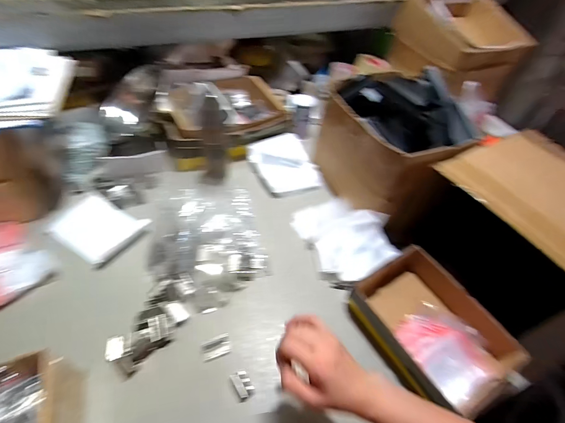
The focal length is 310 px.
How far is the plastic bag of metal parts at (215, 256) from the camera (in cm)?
65.0
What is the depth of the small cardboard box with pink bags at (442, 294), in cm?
57.0
